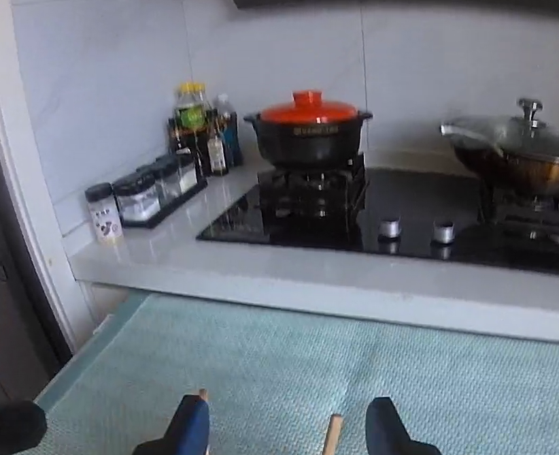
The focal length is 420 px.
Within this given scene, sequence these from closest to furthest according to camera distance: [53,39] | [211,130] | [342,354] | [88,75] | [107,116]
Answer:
1. [342,354]
2. [53,39]
3. [88,75]
4. [107,116]
5. [211,130]

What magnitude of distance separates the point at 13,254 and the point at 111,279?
8.96 inches

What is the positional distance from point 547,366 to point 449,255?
0.231 meters

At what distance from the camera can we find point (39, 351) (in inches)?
33.81

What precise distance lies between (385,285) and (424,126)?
59.5 cm

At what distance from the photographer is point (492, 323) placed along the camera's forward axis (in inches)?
19.87

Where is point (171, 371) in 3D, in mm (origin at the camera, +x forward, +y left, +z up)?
(527, 148, -191)

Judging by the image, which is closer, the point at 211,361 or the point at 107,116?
the point at 211,361

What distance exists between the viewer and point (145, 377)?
1.709ft

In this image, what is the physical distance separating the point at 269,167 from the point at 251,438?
79.1 cm

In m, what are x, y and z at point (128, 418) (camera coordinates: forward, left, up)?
(0.454, 0.189, -0.230)

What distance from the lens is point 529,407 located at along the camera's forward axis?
1.304 feet

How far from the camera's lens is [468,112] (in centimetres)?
93.9

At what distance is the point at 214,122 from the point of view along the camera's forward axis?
1.063 metres

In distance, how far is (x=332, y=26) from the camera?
3.166 ft

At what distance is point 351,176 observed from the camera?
2.686 feet

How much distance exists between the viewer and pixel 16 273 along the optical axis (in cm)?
74.8

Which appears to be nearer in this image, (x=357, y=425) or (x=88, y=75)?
(x=357, y=425)

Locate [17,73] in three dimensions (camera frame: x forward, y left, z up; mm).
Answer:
(591, 450, 286)

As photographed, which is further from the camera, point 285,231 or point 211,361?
point 285,231

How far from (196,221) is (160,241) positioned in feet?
0.317

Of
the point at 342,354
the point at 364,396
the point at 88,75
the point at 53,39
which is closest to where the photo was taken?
the point at 364,396

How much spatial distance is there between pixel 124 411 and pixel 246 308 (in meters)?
0.246
